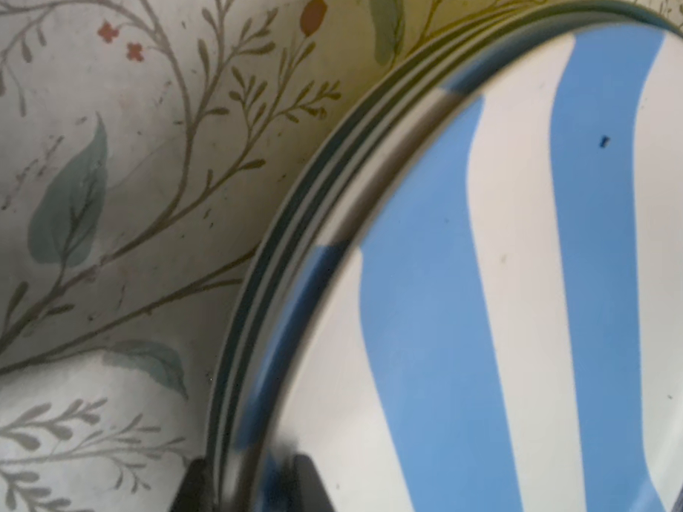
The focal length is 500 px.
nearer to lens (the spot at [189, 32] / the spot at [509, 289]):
spot at [189, 32]
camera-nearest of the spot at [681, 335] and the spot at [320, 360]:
spot at [320, 360]
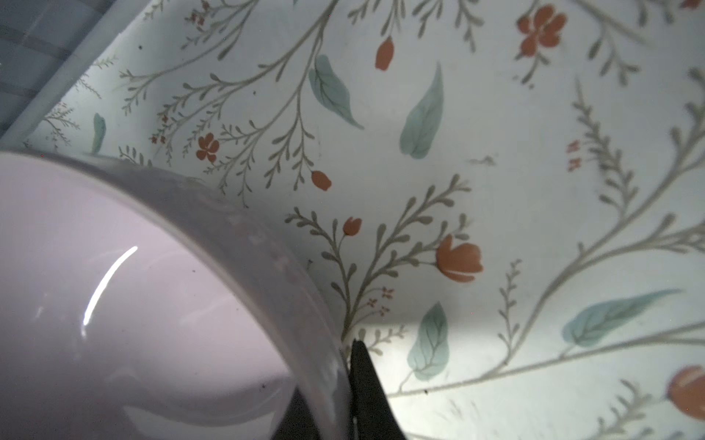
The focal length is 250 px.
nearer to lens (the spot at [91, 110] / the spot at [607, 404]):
spot at [607, 404]
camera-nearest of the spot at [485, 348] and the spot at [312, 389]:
spot at [312, 389]
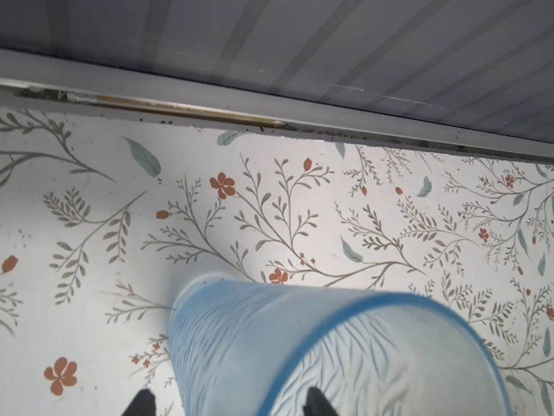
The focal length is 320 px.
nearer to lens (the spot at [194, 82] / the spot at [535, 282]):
spot at [194, 82]
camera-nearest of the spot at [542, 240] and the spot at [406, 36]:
spot at [406, 36]
